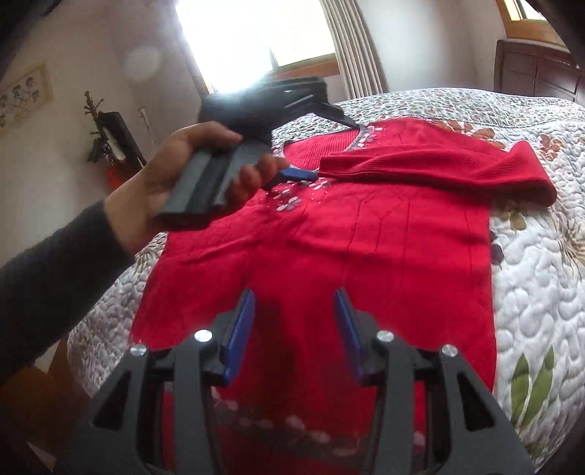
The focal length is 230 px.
Pixel column 319, row 200 lies at roughly 250 mm from the camera.
Pixel column 292, row 363 lies at roughly 137 mm from the camera.
Pixel column 121, row 132 lies at roughly 1401 mm from the camera.
Pixel column 258, row 316 lies at roughly 171 mm from the camera.
Pixel column 302, row 156 lies at roughly 368 mm from the camera.
Pixel column 150, row 91 lies at roughly 1778 mm from the camera.
A straight line from pixel column 150, row 91 to pixel column 385, row 361 would be 2997 mm long.
In camera coordinates, pixel column 385, row 361 has a depth of 60 mm.
